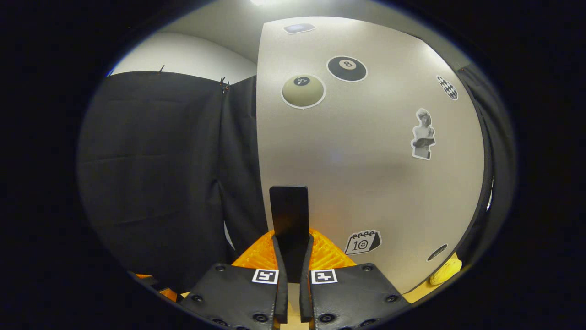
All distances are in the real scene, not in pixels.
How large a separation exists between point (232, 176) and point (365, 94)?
71.7 cm

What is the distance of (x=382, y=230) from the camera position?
124 millimetres

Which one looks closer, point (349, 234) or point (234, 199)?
point (349, 234)

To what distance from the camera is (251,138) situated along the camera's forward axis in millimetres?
693

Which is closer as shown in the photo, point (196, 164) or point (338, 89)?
point (338, 89)

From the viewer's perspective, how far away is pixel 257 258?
7.9 cm

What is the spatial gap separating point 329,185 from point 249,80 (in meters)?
1.000

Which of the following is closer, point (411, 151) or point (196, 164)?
point (411, 151)

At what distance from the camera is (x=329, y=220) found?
0.131 m

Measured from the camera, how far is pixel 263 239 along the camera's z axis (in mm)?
107

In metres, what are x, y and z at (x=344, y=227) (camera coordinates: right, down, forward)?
(0.051, 0.067, 0.130)

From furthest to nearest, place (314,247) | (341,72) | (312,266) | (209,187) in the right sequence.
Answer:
(209,187) → (341,72) → (314,247) → (312,266)

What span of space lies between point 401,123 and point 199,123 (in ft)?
2.793

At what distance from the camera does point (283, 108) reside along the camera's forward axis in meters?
0.128

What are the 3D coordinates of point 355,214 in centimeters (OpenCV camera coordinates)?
(6.0, 5.0, 12.7)

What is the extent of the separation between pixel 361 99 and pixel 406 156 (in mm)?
77

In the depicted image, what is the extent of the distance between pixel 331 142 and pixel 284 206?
0.239ft

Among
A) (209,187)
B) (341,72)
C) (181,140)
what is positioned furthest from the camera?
(209,187)

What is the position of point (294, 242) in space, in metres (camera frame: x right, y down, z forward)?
(0.000, 0.068, 0.105)

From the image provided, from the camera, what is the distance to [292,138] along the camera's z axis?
0.423ft

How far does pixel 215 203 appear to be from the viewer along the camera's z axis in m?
0.689

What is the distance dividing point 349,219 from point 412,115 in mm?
142

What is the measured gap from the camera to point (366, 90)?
11.4 centimetres
